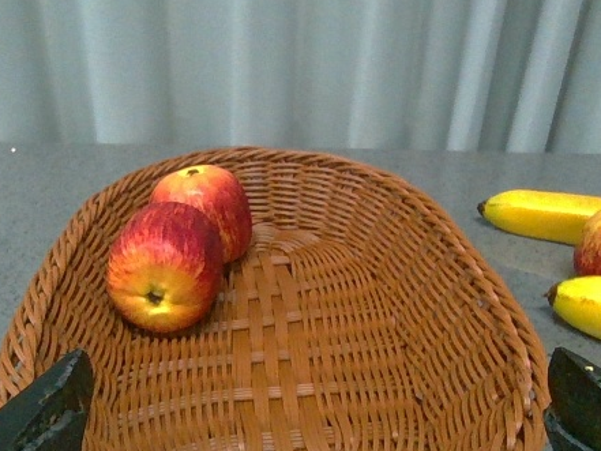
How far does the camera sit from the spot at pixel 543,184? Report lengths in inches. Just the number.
23.0
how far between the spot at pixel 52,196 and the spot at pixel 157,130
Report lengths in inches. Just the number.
7.5
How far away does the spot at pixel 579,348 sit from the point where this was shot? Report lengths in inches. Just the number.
13.9
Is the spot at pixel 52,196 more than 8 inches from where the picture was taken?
yes
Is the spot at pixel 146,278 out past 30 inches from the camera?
no
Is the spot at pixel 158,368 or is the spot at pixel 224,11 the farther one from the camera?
spot at pixel 224,11
